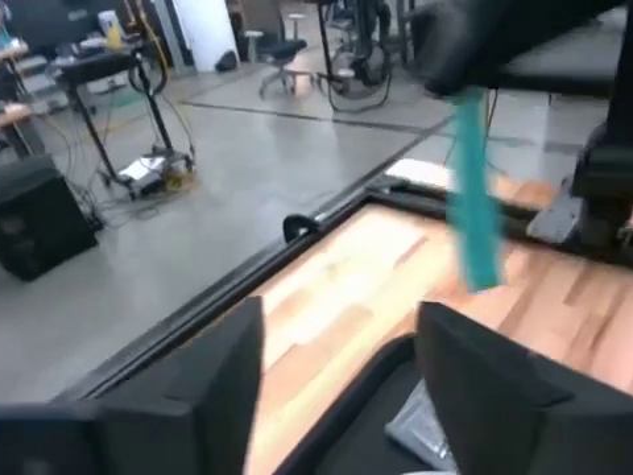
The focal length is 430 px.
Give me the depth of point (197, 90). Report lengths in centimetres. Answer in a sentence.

Measured from the camera, point (197, 90) is 545.1 cm away.

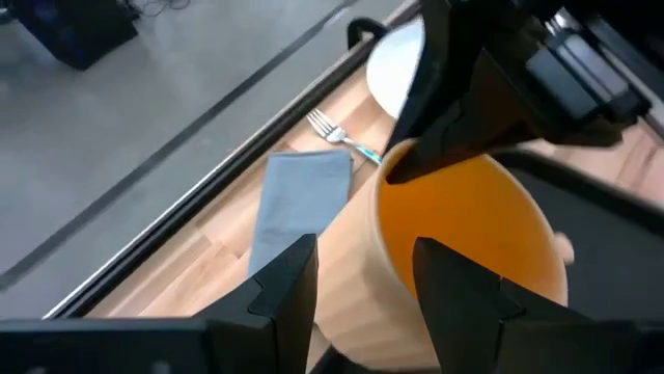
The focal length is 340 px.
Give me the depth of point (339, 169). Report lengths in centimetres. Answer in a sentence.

Measured from the camera, point (339, 169) is 44.9 cm away.

